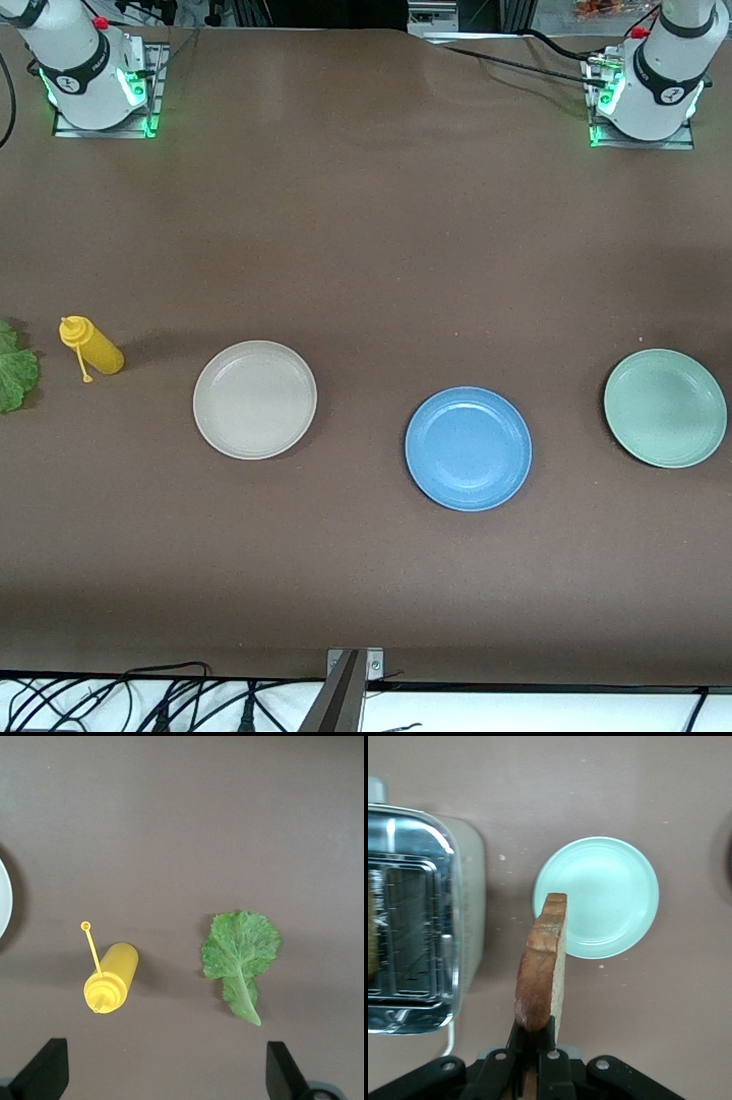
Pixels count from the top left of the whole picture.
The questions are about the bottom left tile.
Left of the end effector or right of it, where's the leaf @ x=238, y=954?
Right
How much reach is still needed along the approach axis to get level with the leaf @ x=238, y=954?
13.1 in
